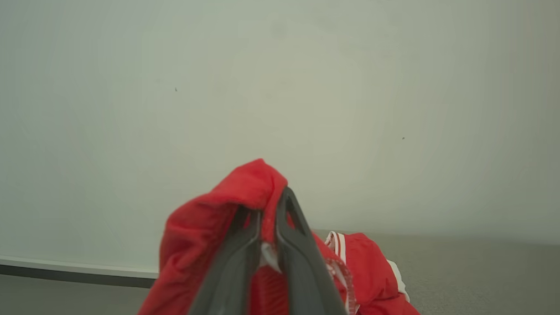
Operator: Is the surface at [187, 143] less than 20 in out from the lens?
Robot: no
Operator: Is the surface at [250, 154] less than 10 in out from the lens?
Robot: no
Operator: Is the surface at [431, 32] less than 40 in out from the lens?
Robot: yes
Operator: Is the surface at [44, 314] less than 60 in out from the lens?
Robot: yes
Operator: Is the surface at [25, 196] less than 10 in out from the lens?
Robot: no
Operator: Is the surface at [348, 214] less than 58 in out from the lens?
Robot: yes
